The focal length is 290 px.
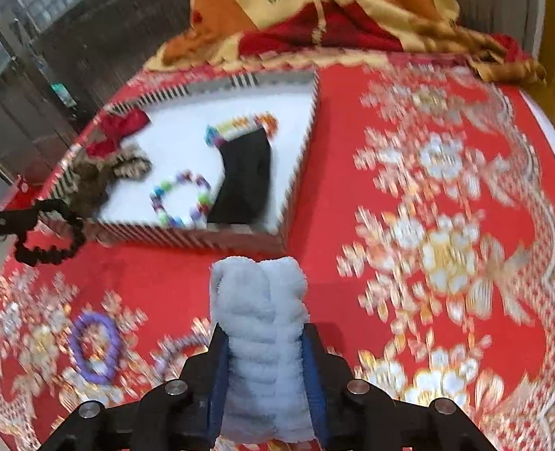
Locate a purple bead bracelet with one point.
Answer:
(95,342)

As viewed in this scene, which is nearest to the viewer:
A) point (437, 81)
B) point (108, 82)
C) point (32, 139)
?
point (437, 81)

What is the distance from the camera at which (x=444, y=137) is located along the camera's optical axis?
0.264 m

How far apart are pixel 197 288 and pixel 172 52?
0.539 metres

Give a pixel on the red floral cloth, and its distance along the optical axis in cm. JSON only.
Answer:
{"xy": [445, 253], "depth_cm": 19.6}

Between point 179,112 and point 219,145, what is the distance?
0.155 meters

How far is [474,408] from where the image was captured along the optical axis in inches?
5.09

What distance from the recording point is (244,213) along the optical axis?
21.2cm

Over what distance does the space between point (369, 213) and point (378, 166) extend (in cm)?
5.7

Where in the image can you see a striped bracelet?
(182, 348)

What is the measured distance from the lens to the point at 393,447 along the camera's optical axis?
0.046m

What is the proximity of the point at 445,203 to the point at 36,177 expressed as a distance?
100.87 inches

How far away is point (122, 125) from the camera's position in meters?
0.375

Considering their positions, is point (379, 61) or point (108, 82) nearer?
point (379, 61)

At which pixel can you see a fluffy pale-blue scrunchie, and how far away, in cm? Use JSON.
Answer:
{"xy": [262, 324], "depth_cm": 10.4}

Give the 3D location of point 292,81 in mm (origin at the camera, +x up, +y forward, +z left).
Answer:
(177, 326, -21)

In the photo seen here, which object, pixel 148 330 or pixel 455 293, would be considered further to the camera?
pixel 148 330

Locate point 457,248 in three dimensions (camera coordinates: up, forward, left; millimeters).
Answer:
(-14, 196, -141)

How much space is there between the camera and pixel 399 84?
0.332m

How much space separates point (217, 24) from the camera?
0.468m

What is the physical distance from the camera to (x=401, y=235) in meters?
0.213
